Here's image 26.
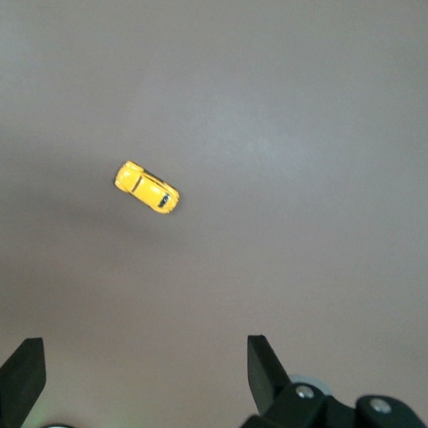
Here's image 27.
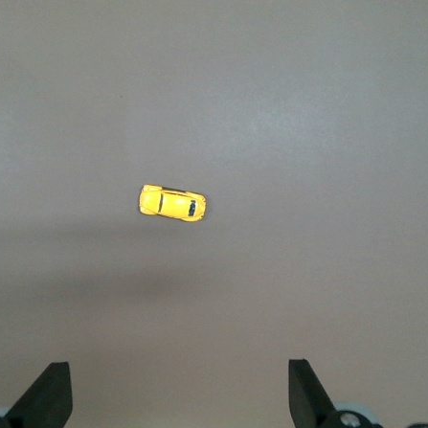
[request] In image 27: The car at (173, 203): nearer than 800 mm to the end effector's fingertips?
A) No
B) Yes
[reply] B) Yes
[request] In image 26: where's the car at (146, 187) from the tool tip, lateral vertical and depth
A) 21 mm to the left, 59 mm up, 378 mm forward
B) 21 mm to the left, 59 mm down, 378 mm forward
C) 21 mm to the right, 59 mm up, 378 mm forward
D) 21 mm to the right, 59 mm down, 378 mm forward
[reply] A) 21 mm to the left, 59 mm up, 378 mm forward
